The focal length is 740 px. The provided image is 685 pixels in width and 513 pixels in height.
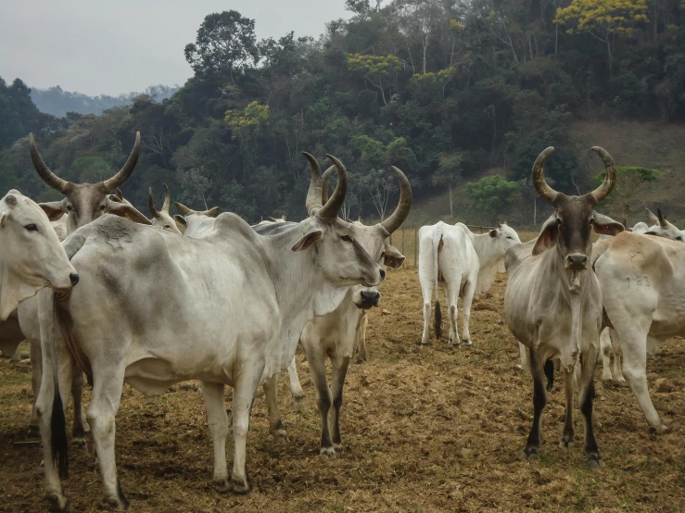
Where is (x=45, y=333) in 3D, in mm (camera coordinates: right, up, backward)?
(-1825, -476, -4574)

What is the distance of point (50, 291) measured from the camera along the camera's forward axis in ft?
14.9

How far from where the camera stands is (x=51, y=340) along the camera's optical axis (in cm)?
451

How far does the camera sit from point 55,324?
14.9ft

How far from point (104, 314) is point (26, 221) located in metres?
0.79

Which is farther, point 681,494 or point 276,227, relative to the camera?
point 276,227

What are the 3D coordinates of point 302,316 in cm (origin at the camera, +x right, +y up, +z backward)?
(-31, -47, -586)

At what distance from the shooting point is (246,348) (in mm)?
5199

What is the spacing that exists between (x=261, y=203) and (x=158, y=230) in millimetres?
44697

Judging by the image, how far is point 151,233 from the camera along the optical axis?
15.6 ft

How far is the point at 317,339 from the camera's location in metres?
6.53

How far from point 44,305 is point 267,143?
4828 centimetres

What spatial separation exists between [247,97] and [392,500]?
179 ft

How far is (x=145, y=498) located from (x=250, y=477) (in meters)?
0.90

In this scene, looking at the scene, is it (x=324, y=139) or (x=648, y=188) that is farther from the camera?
(x=324, y=139)

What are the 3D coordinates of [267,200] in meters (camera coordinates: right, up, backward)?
(-4.99, 3.72, -49.38)

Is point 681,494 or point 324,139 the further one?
point 324,139

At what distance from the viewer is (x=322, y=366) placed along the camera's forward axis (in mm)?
6516

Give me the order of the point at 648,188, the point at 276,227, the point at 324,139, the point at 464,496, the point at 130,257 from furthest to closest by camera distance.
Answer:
1. the point at 324,139
2. the point at 648,188
3. the point at 276,227
4. the point at 464,496
5. the point at 130,257

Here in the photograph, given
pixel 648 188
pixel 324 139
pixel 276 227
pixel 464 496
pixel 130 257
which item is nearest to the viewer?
pixel 130 257

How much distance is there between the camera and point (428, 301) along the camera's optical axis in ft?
37.4

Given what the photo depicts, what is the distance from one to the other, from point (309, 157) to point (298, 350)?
16.8 feet

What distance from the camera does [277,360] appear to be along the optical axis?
18.6 ft
